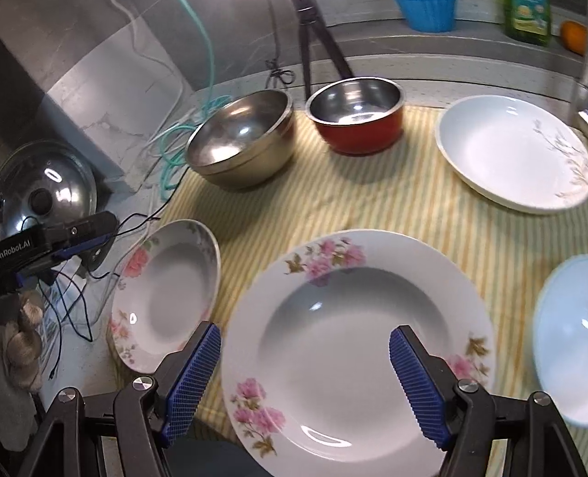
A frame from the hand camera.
* **Distance (pixel (430, 461), the large floral plate located at (359, 338)):** 0.104m.
* **deeper object, pixel (371, 432) vs pixel (274, 408):** Pixel (274, 408).
* **pixel (425, 304) depth value:** 0.174m.
* **the large floral plate located at (359, 338) distance from viewpoint:** 0.193m.
* **measured depth of pixel (160, 168):** 0.553m.
* **est. distance pixel (371, 432) to pixel (160, 168):** 0.598m.
* **pixel (430, 461) range from camera:** 0.111m.
* **depth to pixel (159, 360):** 0.235m.
